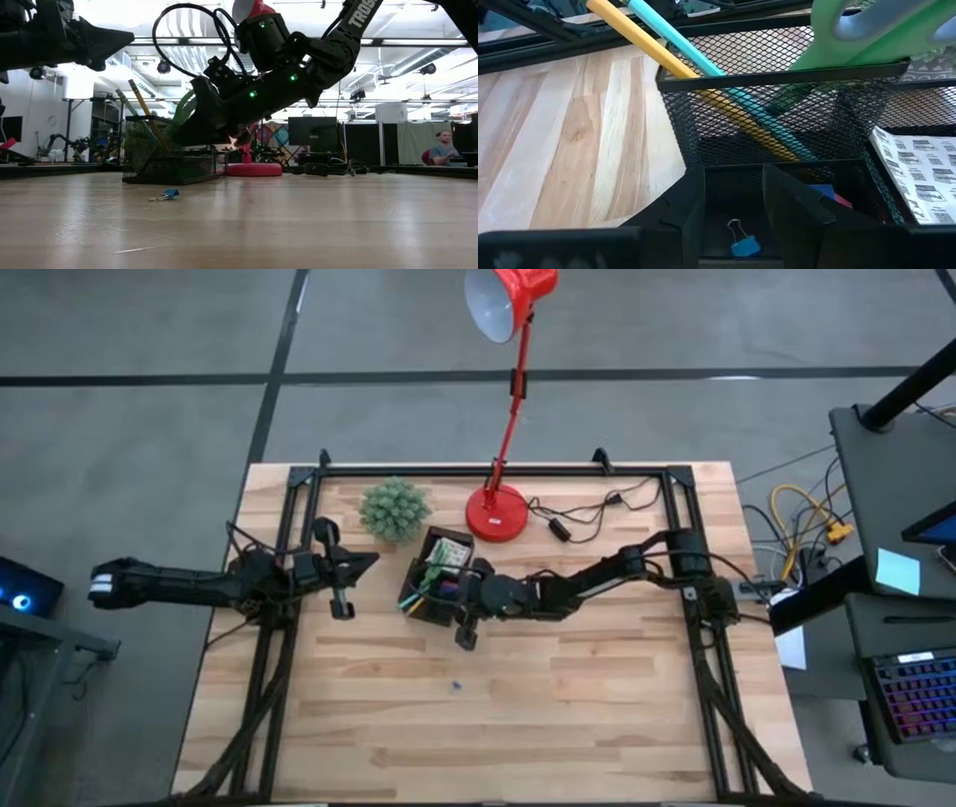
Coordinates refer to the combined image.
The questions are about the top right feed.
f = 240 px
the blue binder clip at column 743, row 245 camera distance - 14.0 centimetres.
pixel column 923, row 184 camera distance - 14.4 centimetres.
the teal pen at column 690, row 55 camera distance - 11.4 centimetres.
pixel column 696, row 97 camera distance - 10.4 centimetres.
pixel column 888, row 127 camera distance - 18.7 centimetres.
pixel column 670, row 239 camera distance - 4.7 centimetres.
